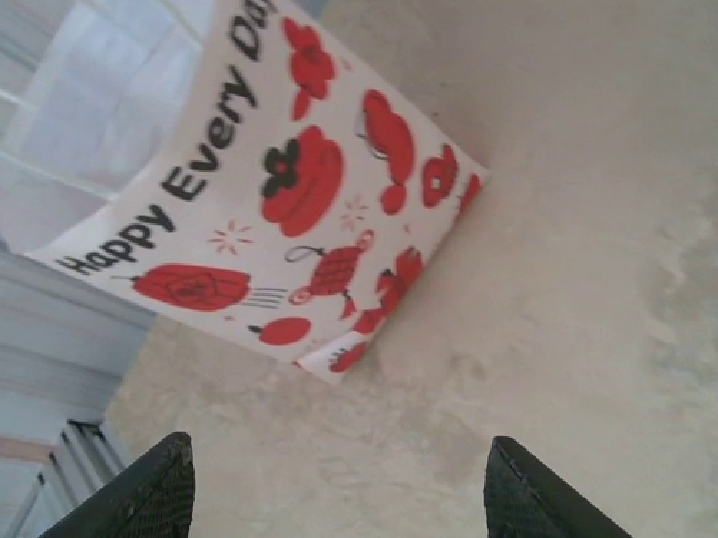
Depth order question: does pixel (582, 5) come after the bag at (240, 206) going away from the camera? yes
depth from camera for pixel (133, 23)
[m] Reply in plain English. The depth of pixel (133, 23) is 0.368 meters.
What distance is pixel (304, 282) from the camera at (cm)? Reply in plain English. Relative to the camera, pixel (304, 282) sits at a depth of 32.8 centimeters.
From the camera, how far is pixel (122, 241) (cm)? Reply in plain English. In this image, the depth of pixel (122, 241) is roughly 24.9 centimeters.
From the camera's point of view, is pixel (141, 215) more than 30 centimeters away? no
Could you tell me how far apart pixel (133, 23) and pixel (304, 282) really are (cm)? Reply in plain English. Measured point to point, pixel (133, 23) and pixel (304, 282) are 21.1 centimeters apart.
